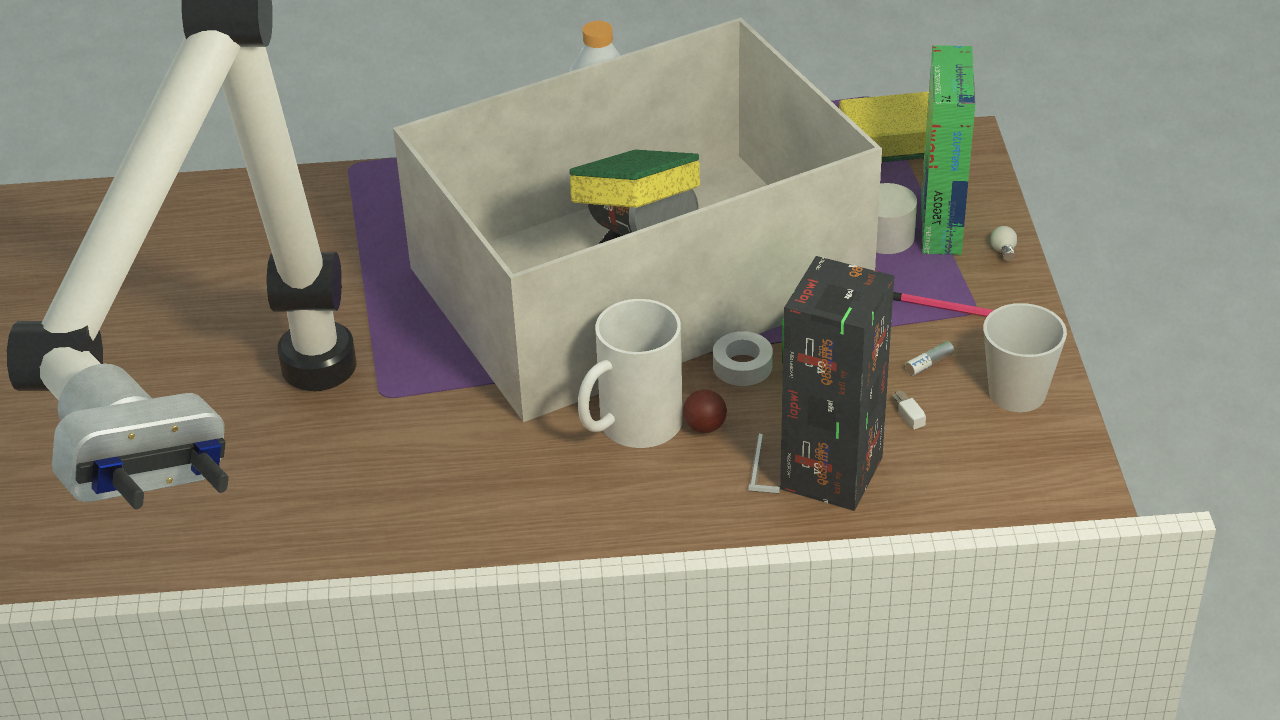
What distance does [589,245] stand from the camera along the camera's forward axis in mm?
2145

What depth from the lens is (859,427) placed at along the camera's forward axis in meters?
1.79

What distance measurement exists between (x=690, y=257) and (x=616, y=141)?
266mm

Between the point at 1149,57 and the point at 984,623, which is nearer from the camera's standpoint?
the point at 984,623

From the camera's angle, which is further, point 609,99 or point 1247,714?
point 1247,714

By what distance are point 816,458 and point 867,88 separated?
1.72 m

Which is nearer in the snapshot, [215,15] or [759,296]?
[215,15]

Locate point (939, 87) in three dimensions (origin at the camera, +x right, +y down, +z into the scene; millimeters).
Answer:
(284, -258, 2022)

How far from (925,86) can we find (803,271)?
151.7cm

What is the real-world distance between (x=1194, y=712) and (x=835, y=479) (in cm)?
85.3

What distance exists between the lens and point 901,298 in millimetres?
2065

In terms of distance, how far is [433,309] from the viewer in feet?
6.83

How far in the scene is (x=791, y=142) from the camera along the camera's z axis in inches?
83.78

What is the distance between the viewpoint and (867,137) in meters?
1.99

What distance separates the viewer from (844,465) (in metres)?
1.83

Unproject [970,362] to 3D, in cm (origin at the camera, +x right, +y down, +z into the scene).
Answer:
(31.0, 0.2, 200.3)

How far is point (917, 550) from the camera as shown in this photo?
165.6 centimetres

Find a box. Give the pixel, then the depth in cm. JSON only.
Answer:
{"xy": [947, 149], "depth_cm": 203.8}
